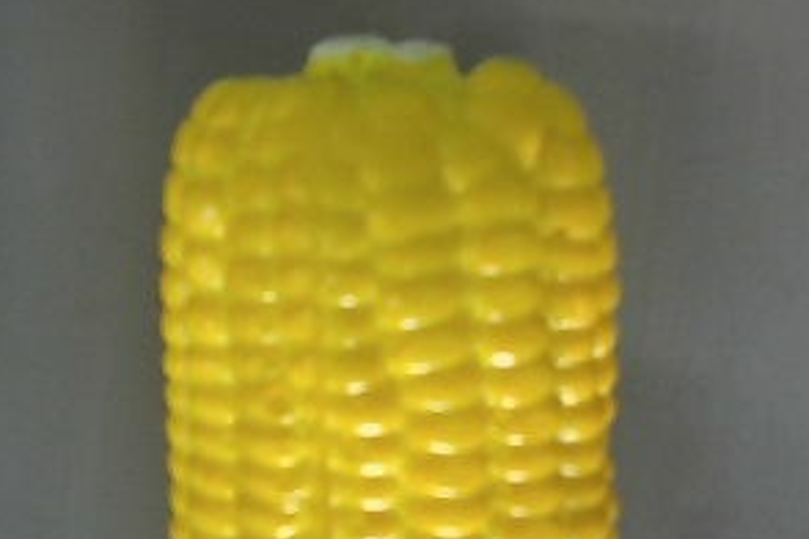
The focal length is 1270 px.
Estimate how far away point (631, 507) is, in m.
0.171
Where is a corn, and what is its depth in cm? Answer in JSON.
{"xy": [389, 287], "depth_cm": 12.3}
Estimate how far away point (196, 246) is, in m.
0.134
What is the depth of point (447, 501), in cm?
12.5
